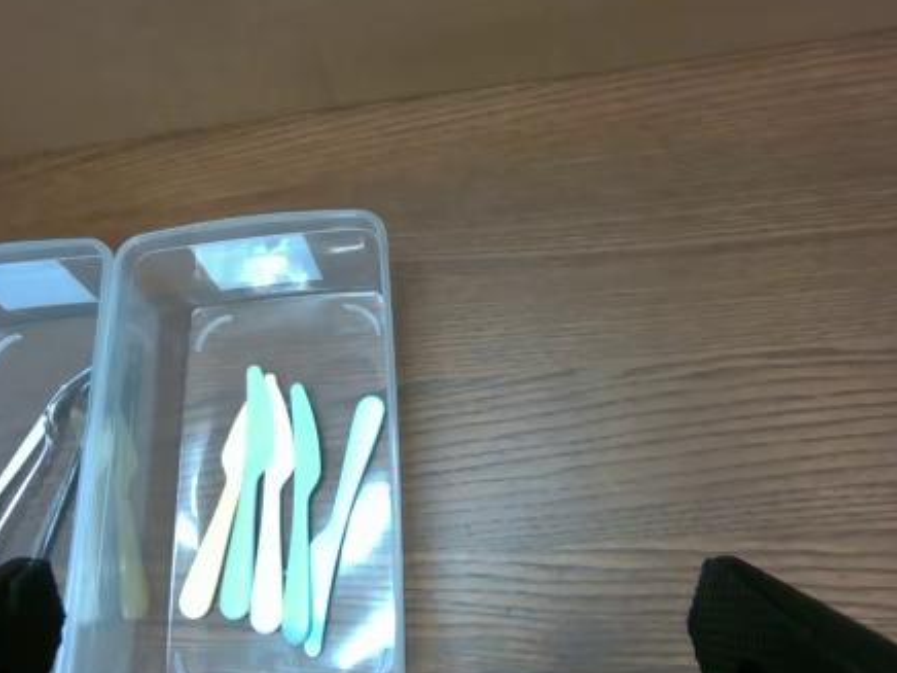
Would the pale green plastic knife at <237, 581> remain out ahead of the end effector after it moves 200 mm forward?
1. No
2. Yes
2.

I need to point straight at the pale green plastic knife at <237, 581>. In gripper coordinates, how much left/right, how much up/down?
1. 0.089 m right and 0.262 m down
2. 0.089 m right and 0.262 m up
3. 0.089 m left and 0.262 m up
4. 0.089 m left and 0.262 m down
4.

